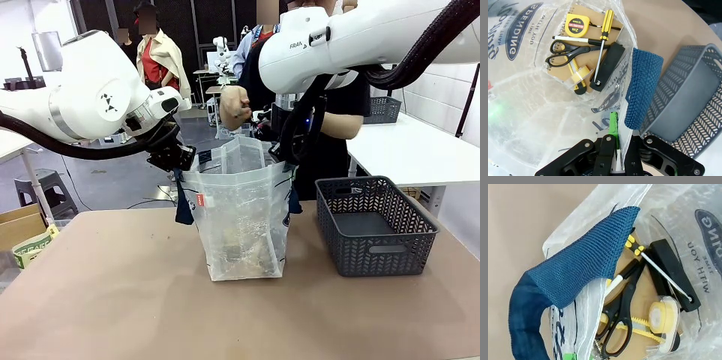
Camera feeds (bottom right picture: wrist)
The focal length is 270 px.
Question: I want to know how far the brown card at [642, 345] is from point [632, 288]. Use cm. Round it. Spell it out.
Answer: ten centimetres

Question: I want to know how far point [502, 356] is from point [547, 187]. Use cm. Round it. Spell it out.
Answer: twenty-seven centimetres

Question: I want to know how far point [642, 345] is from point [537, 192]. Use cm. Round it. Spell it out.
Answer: thirty centimetres

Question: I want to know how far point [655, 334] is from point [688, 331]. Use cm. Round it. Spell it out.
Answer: six centimetres

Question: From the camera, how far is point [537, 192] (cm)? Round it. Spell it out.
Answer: forty-one centimetres

